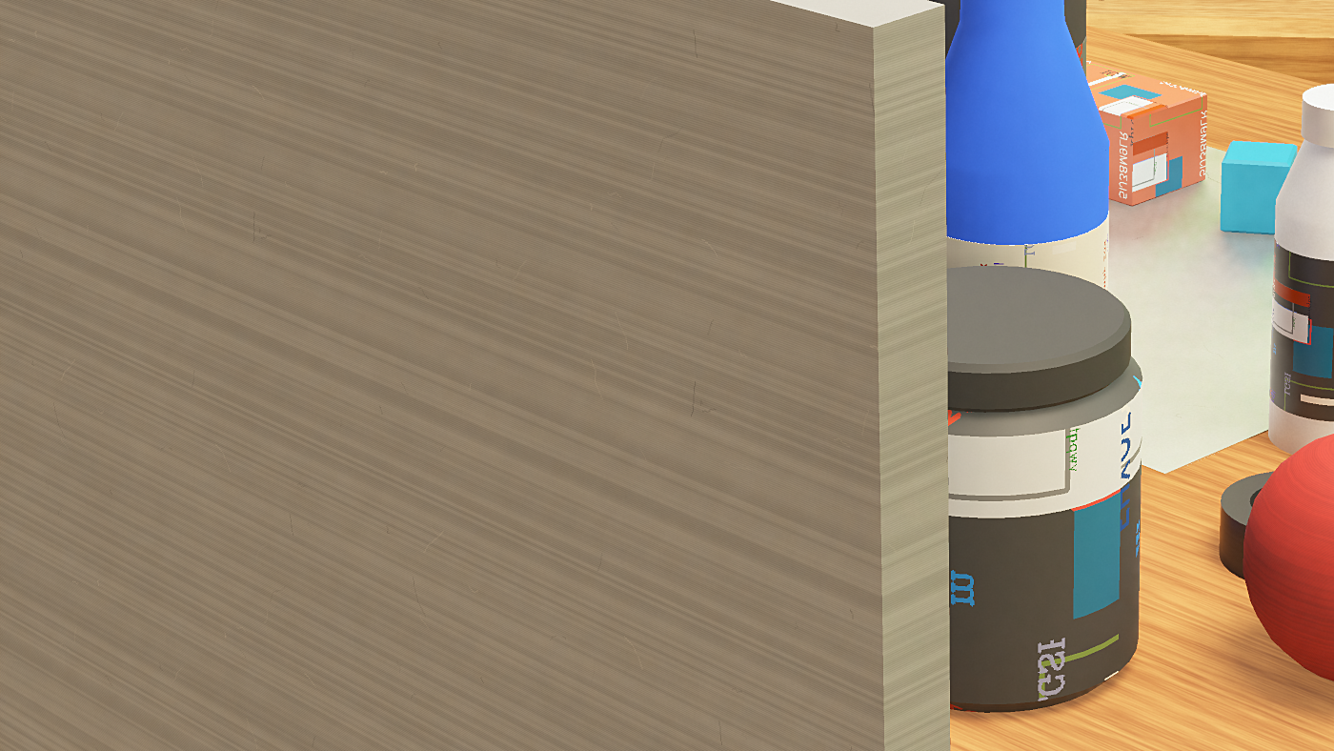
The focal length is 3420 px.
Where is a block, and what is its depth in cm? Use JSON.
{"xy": [1253, 185], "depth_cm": 136.0}
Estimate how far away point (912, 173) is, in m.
0.676
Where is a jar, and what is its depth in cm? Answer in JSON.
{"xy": [1040, 487], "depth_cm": 97.6}
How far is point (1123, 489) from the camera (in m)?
0.996
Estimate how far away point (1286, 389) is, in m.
1.164
